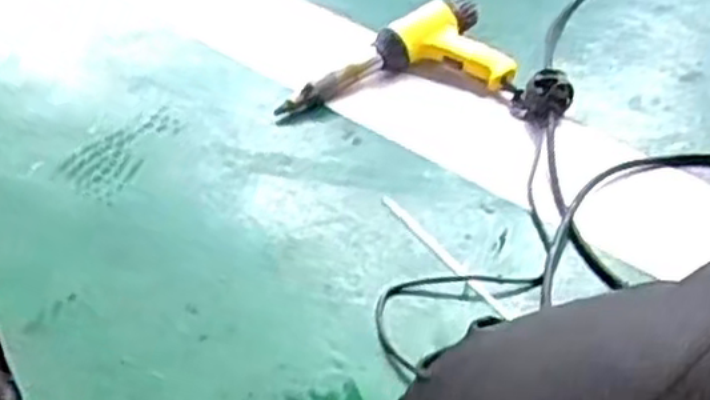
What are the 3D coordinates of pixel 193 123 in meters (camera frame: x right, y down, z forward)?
(-0.196, -0.093, 1.164)

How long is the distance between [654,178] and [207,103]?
0.551m

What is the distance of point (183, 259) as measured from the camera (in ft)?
3.345

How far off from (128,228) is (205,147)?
146 mm

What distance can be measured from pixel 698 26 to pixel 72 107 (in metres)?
0.838

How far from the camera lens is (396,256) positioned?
3.251ft

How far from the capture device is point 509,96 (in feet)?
3.861

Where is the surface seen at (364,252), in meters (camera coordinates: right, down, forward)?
(0.010, 0.055, 1.005)

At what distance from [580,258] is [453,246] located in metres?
0.132

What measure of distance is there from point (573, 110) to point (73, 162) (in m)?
0.600

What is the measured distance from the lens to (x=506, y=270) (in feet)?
3.191

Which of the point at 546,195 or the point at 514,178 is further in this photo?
the point at 514,178

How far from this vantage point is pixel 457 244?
100.4 cm

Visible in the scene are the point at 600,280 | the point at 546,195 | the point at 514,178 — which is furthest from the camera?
the point at 514,178

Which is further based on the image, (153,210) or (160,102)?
(160,102)

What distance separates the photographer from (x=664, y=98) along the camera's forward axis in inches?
45.42

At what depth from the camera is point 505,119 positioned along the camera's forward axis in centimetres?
117.2

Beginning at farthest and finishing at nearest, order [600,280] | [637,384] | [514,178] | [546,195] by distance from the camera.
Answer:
1. [514,178]
2. [546,195]
3. [600,280]
4. [637,384]

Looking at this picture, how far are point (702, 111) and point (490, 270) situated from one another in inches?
14.65

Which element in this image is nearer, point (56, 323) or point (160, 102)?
point (56, 323)

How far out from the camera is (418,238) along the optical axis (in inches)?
39.79

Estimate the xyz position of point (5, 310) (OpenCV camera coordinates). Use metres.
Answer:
(-0.343, 0.108, 0.947)

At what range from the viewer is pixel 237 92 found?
1.217 metres
